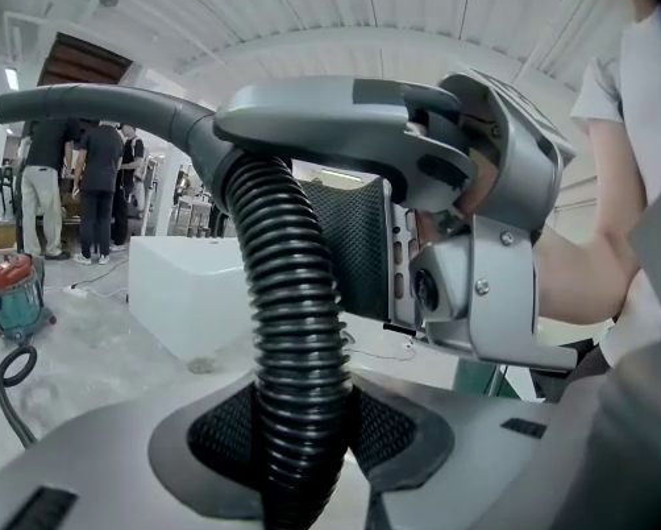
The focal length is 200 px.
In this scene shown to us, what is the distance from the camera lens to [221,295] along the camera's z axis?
3.291ft

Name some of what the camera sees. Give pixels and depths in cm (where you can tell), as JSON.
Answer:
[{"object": "ribbed hose", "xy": [296, 327], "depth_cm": 5.7}, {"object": "vacuum", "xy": [13, 292]}]

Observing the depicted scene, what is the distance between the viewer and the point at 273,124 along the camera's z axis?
84mm

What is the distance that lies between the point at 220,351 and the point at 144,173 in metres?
2.449

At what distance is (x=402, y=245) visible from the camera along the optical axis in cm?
13.7

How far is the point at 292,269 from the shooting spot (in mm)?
72

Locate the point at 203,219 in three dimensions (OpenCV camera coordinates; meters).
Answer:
(-2.394, -0.902, 3.299)

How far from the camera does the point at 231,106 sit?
0.269ft

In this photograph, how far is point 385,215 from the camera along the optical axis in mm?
140

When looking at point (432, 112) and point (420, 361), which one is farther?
point (420, 361)

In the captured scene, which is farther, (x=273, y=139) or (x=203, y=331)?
(x=203, y=331)

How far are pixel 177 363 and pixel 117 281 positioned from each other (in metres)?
1.185

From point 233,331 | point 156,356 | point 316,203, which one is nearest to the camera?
point 316,203

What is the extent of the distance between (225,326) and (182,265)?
1.580ft

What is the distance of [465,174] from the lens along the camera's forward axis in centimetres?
9.4

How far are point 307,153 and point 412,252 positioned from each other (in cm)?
9.1

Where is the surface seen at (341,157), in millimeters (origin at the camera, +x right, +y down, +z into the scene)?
(7, -55, 97)

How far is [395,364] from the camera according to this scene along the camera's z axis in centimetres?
174.0
